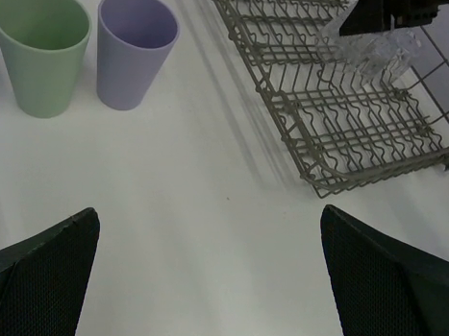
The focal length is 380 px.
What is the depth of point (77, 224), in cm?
12.6
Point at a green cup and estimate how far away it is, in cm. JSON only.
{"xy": [43, 27], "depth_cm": 40.0}
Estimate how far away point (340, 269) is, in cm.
12.4
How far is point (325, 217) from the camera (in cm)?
14.3
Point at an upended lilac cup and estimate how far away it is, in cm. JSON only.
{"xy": [137, 26], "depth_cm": 44.4}
